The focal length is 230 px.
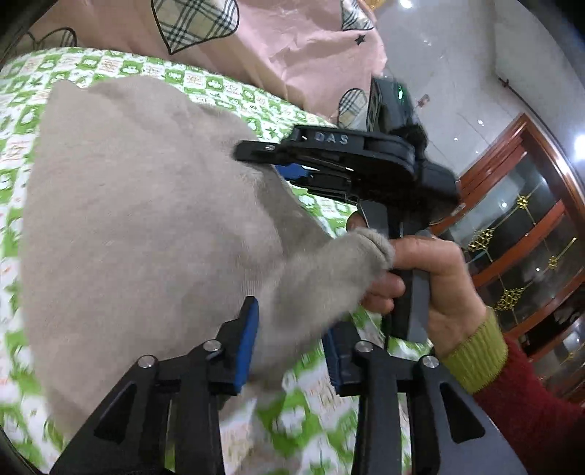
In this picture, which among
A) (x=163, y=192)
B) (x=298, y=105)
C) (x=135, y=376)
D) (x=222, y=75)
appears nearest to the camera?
(x=135, y=376)

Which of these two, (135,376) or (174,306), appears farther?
(174,306)

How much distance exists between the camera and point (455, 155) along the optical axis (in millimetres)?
1465

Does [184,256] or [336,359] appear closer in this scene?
[336,359]

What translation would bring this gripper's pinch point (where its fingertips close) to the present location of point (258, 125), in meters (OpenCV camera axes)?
(-0.051, -0.238, 0.216)

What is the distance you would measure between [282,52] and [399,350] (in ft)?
2.060

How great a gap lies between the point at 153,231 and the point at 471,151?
7.582 feet

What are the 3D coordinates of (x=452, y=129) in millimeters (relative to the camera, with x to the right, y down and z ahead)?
(1290, -909, 1257)

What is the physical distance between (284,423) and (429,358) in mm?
114

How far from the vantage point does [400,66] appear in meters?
0.878

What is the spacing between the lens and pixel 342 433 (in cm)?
12.8

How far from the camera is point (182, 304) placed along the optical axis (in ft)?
0.393

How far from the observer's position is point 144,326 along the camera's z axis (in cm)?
10.1

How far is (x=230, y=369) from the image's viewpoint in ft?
0.227

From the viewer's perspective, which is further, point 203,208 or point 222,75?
point 222,75

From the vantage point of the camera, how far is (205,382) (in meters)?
0.060

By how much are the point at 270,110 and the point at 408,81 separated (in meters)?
1.164

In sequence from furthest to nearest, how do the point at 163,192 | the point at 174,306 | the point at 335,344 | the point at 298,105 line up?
1. the point at 298,105
2. the point at 163,192
3. the point at 174,306
4. the point at 335,344

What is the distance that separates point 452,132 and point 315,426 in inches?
79.03

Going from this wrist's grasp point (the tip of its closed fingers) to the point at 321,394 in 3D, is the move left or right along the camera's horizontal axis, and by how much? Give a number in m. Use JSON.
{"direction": "right", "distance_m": 0.026}

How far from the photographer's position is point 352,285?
10.2 cm

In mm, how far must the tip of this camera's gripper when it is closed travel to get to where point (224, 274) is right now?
46

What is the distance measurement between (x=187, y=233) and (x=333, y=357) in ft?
0.382

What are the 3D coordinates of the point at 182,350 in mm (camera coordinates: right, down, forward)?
(-59, 58, 105)

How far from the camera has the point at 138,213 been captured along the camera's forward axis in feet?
0.403

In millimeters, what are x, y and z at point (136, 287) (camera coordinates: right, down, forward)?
(-87, 24, 107)

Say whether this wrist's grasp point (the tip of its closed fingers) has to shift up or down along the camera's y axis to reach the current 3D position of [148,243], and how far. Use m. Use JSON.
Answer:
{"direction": "up", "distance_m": 0.036}
